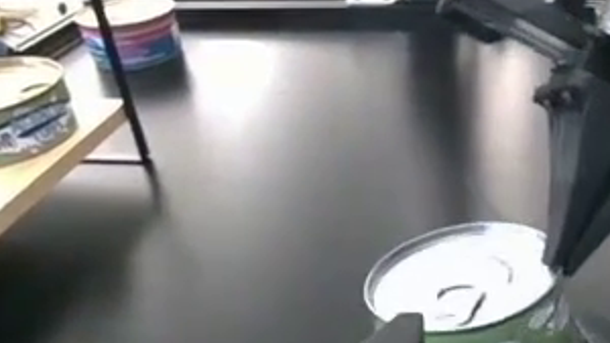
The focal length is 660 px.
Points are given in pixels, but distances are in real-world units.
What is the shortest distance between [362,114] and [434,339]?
298 mm

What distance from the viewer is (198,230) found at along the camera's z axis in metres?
0.420

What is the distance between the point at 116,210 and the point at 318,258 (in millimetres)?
151

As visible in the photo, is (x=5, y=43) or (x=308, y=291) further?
(x=5, y=43)

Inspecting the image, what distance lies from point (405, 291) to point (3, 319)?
8.49 inches

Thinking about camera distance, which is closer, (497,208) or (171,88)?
(497,208)

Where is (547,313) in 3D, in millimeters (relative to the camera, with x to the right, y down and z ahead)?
(101, 59, 260)

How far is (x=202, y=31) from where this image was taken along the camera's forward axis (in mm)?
753

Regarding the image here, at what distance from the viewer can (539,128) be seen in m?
0.468

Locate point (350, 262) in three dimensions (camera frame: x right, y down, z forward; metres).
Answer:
(0.026, 0.050, 0.365)

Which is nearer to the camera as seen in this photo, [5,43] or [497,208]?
[497,208]

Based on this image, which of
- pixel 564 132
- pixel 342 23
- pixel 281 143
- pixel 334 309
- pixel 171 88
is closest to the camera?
pixel 564 132

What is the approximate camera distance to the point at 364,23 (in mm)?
716

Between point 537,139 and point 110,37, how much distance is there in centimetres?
29.5

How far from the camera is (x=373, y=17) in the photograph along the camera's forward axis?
71.7 centimetres

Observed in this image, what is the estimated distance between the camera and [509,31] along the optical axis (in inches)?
10.02

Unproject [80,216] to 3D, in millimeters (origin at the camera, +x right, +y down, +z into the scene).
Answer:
(-139, 30, 456)

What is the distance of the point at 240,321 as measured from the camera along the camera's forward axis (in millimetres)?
337

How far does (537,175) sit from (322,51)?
0.983 ft

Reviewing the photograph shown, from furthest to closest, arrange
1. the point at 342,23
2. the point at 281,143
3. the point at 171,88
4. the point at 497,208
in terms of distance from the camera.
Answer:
the point at 342,23 > the point at 171,88 > the point at 281,143 > the point at 497,208

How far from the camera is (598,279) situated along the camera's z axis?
0.320m

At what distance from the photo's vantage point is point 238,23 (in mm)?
761

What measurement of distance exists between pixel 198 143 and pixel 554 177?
1.052 feet
